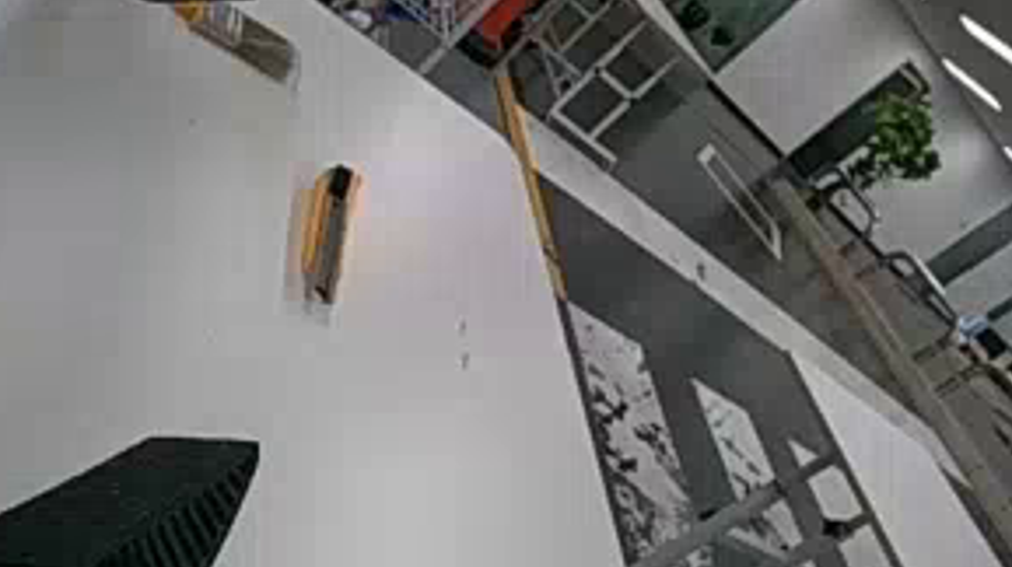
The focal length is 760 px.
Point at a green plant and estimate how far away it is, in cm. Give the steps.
Position in the image: (898, 155)
Edge pixels: (886, 95), (897, 175)
Size in the image = sqrt((897 - 886)^2 + (175 - 95)^2) = 81 px
True size: about 77.1 cm
Distance = focal length * true size / size in the image = 760 * 77.1 / 81 = 723.4 cm
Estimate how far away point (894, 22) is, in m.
7.039
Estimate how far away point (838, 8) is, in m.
7.070
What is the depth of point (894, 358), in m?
6.281
